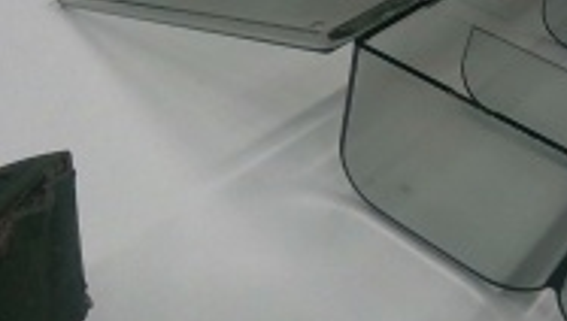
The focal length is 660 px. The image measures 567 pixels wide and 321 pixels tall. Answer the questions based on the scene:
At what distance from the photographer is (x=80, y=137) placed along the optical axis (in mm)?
182

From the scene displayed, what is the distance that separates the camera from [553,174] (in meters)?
0.126

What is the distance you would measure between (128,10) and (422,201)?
130mm

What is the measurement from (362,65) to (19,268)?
0.091 m

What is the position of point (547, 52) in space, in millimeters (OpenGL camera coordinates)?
(94, 38, -232)

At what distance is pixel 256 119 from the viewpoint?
194mm

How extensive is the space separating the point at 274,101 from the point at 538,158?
0.092 metres

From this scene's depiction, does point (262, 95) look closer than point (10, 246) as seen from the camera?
No

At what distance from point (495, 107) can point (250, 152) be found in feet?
0.264

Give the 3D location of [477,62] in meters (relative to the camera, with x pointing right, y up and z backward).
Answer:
(0.065, 0.033, -0.219)

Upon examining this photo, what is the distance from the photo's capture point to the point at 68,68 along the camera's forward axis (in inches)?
8.10

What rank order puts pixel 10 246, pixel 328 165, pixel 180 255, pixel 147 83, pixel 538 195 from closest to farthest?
1. pixel 10 246
2. pixel 538 195
3. pixel 180 255
4. pixel 328 165
5. pixel 147 83

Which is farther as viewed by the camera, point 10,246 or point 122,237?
point 122,237

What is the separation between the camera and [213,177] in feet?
0.573

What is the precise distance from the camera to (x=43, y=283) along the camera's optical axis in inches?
3.23

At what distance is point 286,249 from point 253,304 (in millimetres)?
18

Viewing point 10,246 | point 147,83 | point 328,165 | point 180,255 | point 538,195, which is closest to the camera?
point 10,246

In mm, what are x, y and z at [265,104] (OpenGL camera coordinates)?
(-5, 17, -200)

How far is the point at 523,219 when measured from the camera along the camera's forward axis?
0.138m

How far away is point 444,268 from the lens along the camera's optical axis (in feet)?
0.517

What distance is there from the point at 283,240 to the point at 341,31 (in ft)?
0.170

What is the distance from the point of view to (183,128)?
0.617 ft
